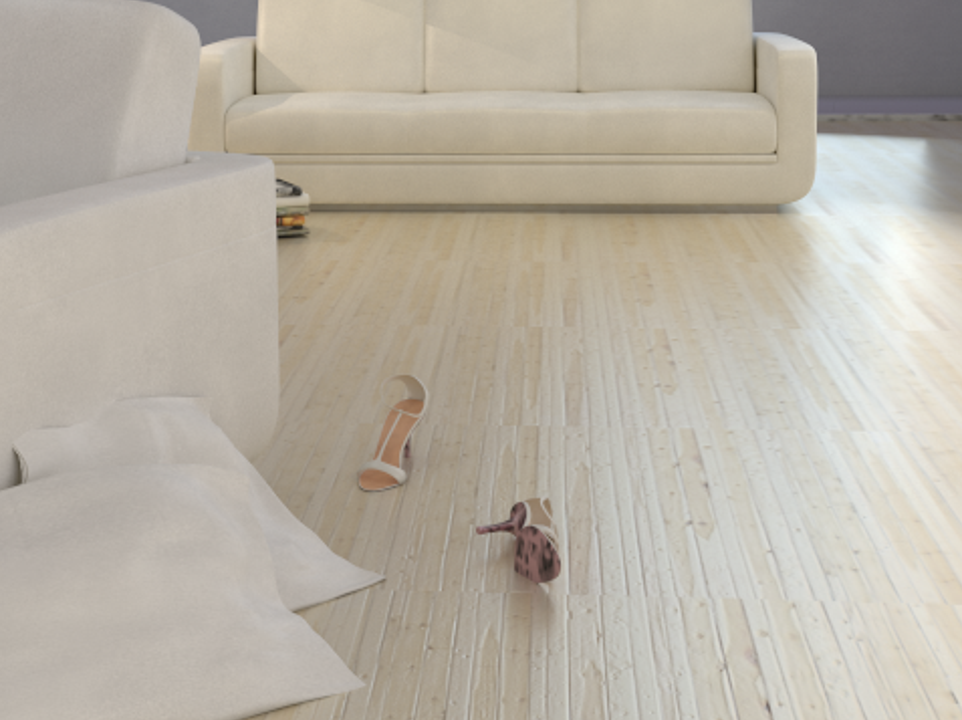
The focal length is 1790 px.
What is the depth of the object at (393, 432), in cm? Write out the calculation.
Endpoints: (411, 375), (377, 490)
Real span ~ 21.3 cm
Apparent span = sqrt((411 - 377)**2 + (490 - 375)**2) = 120 px
Depth = focal length * real span / apparent span = 1790 * 21.3 / 120 = 317.7 cm
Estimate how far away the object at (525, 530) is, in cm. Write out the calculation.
Endpoints: (474, 531), (552, 531)
Real span ~ 11.9 cm
Apparent span = 552 - 474 = 78 px
Depth = focal length * real span / apparent span = 1790 * 11.9 / 78 = 273.1 cm
